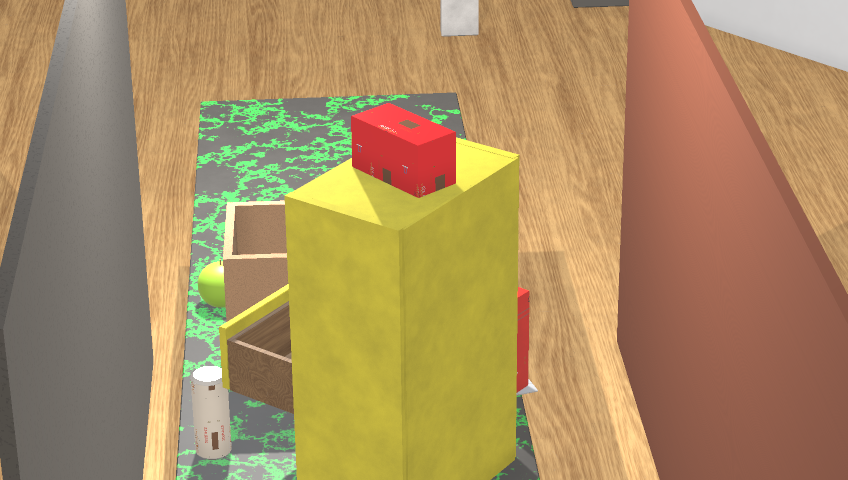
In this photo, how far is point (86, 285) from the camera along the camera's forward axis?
323.0cm

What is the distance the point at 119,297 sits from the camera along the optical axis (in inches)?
149.43

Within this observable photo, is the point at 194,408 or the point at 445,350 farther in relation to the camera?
the point at 194,408

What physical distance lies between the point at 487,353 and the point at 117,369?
1000mm

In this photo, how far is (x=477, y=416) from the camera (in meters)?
2.95

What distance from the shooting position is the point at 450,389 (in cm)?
286.5

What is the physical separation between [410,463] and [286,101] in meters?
1.60

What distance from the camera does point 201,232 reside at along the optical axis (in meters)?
3.76

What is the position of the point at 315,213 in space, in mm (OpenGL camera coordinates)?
(-142, 35, -2734)

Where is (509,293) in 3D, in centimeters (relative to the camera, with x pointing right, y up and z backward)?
(12.0, -7.5, -293.4)

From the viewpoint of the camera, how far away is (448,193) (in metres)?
2.76

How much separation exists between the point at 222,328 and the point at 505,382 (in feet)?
1.35

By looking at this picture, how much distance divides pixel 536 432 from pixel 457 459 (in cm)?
138.0

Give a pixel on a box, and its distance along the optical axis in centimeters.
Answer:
(403, 150), 273.6 centimeters

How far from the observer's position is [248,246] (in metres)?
3.38

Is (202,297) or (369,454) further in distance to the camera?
(202,297)

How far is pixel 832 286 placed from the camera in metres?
2.74

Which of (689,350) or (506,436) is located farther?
(689,350)
